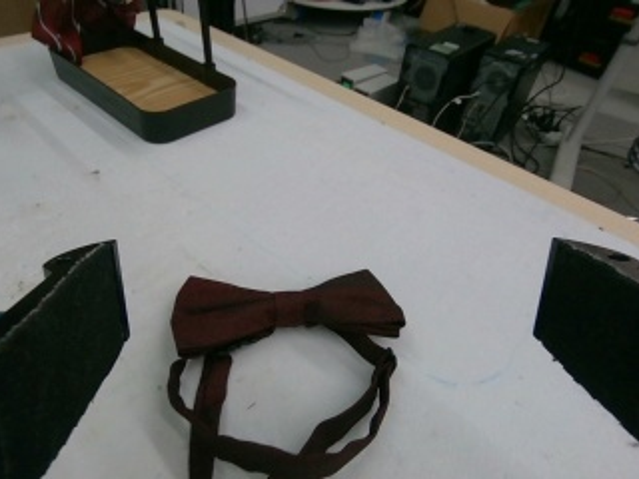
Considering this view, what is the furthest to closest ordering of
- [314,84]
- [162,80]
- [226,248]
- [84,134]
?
[314,84]
[162,80]
[84,134]
[226,248]

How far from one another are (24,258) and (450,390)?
25.5 cm

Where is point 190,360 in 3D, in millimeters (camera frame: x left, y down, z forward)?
(66, 61, 216)

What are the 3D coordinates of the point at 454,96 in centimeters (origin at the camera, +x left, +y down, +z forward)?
(-47.9, -51.2, 159.3)

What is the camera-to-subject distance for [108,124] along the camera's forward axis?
1.220 ft

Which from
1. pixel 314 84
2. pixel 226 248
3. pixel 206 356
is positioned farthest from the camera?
pixel 314 84

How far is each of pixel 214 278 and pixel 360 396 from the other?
0.108 m

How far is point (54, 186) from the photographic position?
11.93 inches

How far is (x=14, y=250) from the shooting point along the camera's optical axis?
0.254 meters

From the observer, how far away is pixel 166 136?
356 millimetres

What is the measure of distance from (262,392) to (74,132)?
288 mm

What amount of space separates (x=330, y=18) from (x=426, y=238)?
2.839 m

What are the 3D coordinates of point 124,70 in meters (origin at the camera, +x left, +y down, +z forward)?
(0.203, -0.176, 0.435)

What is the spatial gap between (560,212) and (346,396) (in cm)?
23.6

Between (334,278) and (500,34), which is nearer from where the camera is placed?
(334,278)

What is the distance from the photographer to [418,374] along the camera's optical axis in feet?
0.748

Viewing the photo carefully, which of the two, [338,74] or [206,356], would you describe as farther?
[338,74]

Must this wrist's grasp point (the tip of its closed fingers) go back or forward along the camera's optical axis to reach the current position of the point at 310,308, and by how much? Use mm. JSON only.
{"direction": "forward", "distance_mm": 113}

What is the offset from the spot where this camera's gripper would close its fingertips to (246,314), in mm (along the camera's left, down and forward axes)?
(37, 32, 105)

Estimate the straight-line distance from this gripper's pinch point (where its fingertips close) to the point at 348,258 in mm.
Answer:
172

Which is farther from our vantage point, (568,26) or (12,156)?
(568,26)

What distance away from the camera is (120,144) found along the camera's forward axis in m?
0.351

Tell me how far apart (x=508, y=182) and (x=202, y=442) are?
1.016 ft

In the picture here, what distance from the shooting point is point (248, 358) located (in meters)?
0.221

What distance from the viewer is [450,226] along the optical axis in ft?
1.048

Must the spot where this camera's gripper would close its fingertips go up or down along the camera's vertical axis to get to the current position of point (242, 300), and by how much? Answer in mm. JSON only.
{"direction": "down", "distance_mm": 26}

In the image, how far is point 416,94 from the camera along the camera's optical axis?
1.553m
